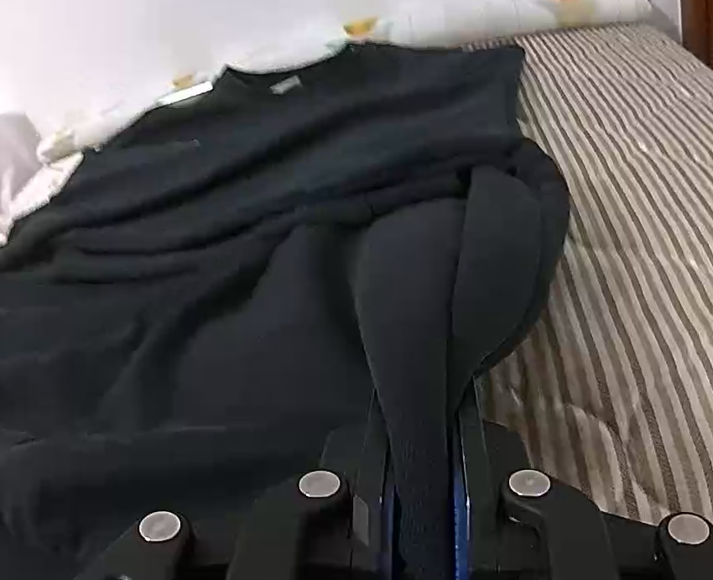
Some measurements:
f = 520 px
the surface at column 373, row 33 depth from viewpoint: 56 cm
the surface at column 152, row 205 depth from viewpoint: 39 cm
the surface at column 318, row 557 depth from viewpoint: 7 cm
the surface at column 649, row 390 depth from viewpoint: 18 cm
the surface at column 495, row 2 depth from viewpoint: 52 cm
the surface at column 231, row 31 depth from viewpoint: 62 cm
